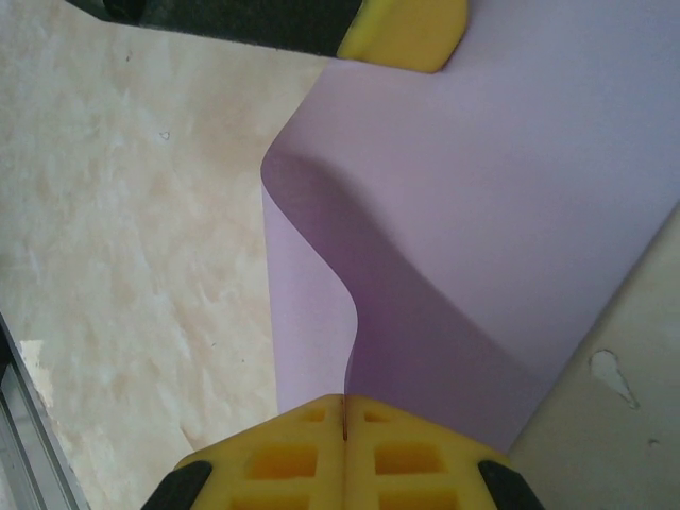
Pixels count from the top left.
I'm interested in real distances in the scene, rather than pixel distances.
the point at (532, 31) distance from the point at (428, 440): 0.093 m
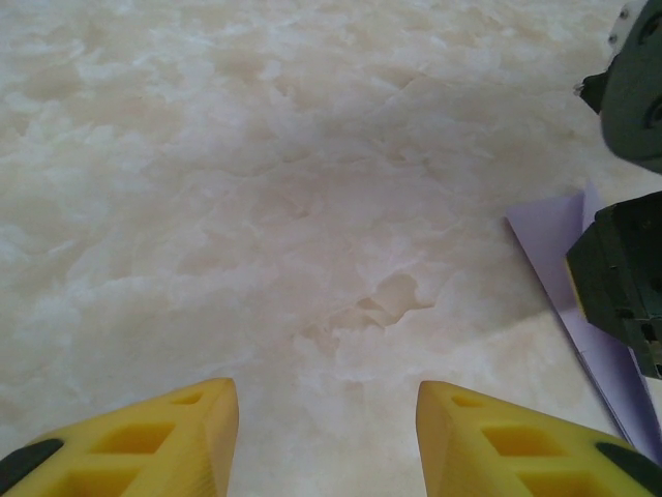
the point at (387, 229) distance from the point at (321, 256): 0.048 m
